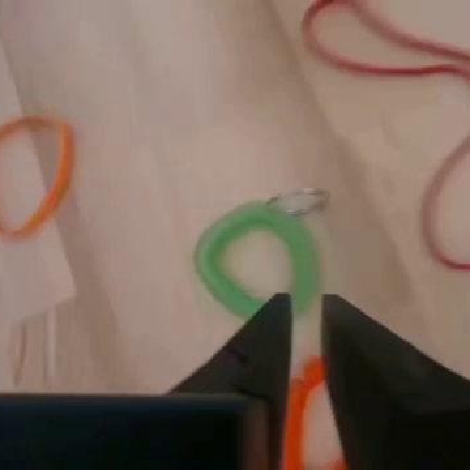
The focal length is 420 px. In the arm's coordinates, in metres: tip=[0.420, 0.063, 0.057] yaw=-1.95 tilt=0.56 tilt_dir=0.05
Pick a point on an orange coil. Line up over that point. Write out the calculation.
Orange coil: pixel (302, 405)
Where the gripper would land: (337, 305)
Gap right in the picture ≈ -0.015 m
Gap up in the picture ≈ -0.040 m
Picture right, in the arm's axes = (cos(yaw), sin(yaw)) = (cos(-1.95), sin(-1.95)) = (-0.370, -0.929)
Picture up, in the arm's axes = (-sin(yaw), cos(yaw)) = (0.929, -0.370)
Move = gap right · picture right + gap up · picture up = -0.015 · (-0.370, -0.929) + (-0.040) · (0.929, -0.370) = (-0.032, 0.029) m
New position = tip + move = (0.420, 0.063) + (-0.032, 0.029) = (0.388, 0.092) m
Length of the move = √((-0.032)² + 0.029²) = 0.043 m
Already lined up (within 0.02 m)? 0.043 ≥ 0.02, so no
